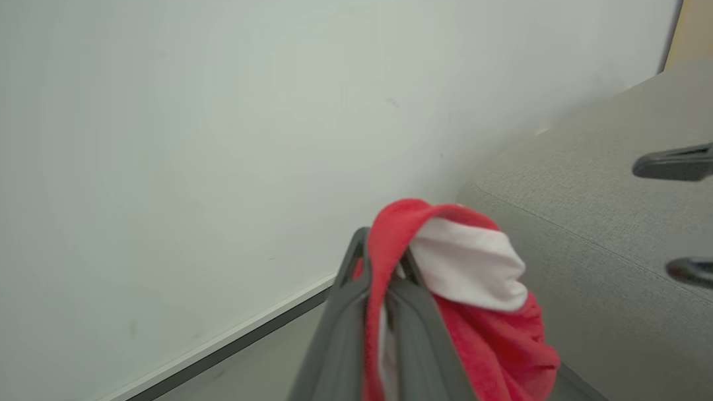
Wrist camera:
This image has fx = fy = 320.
Input: Using depth, how far is pixel x=64, y=234 from pixel x=712, y=205 in cm? Just the number.
Output: 92.7
Input: How far are pixel x=634, y=133 and pixel x=254, y=128 from each other in cm? Just the number.
Output: 67.9
Input: Along the viewing direction, how far away is pixel x=64, y=234 in cm? Just the number.
Output: 50.3
Input: Let me know the depth of pixel x=712, y=205. (Unit: cm) Just the number.
Output: 37.9
Input: Which is closer to the camera if you compare pixel x=254, y=128 and pixel x=436, y=121?
Output: pixel x=254, y=128
Input: Any idea how far pixel x=213, y=328 is from pixel x=314, y=101 in cm? Just the number.
Output: 53.0
Input: Range to pixel x=634, y=133 in cm? Just the number.
Output: 54.6
